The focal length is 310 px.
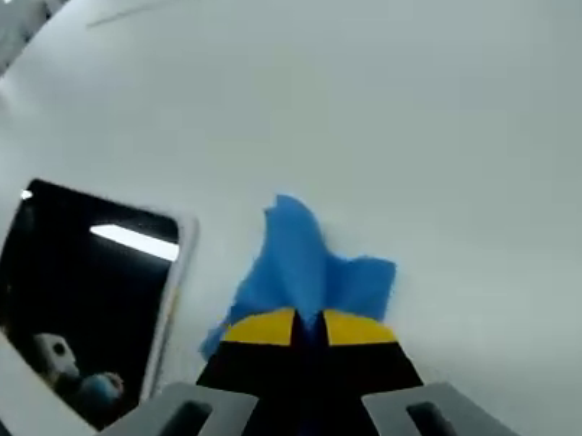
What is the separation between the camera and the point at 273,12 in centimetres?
25.9

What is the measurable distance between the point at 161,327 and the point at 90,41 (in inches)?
18.42

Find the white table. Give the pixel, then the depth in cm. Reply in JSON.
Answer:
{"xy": [420, 65], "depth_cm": 19.4}

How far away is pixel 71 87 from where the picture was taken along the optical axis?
0.977 feet

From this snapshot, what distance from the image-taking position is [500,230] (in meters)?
0.14

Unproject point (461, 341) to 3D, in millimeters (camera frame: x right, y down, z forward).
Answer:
(82, 64, 125)

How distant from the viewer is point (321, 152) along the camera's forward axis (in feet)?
0.59

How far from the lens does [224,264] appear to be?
0.17m

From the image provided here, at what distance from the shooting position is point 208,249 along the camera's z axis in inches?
6.74

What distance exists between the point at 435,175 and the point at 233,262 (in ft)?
0.41

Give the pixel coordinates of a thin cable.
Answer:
(145,5)

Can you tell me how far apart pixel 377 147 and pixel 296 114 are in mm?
60

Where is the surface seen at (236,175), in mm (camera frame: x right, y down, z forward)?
(-34, -26, 187)

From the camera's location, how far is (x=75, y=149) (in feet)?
0.78

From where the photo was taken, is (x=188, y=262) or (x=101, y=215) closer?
(x=188, y=262)

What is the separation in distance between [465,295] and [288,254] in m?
0.09

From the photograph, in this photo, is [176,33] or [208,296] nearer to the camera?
[208,296]

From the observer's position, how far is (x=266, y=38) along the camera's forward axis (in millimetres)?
241

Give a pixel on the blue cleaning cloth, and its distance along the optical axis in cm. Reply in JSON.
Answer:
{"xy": [306, 269], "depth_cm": 12.1}

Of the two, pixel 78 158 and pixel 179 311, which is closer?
pixel 179 311
